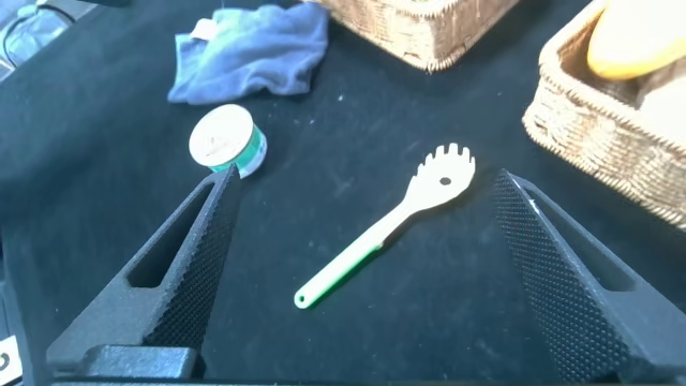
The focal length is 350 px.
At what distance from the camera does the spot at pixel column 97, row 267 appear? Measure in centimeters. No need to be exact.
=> About 34 centimeters.
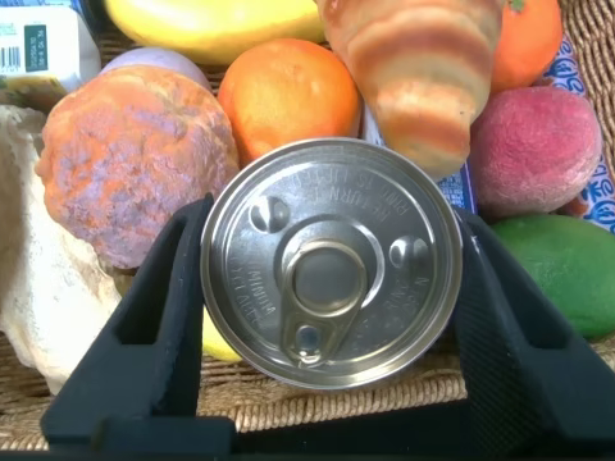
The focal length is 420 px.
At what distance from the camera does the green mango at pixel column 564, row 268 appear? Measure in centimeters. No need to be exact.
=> About 19 centimeters.
